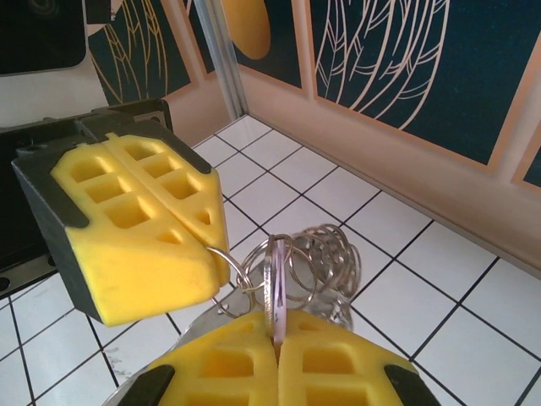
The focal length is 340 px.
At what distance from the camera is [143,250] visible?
0.085 meters

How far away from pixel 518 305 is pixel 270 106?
58.7 cm

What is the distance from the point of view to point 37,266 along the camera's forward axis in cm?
13.6

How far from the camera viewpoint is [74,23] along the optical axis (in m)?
0.112

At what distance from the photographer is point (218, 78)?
2.609ft

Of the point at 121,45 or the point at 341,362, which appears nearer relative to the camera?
the point at 341,362

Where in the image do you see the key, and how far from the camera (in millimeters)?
[273,292], 76 millimeters

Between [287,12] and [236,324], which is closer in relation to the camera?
[236,324]

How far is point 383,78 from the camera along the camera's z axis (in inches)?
18.79

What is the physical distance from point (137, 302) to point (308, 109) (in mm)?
617

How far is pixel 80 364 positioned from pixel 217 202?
499mm

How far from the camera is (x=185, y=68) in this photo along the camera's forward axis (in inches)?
28.86

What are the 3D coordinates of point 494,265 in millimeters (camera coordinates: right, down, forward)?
(310, 81, 457)

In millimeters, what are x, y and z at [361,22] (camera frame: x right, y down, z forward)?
(124, -251, 452)

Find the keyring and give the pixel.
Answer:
[325,251]

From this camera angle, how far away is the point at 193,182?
0.360 ft

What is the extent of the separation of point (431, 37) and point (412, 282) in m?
0.314

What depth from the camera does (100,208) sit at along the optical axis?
3.60 inches

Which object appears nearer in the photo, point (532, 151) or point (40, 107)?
point (40, 107)
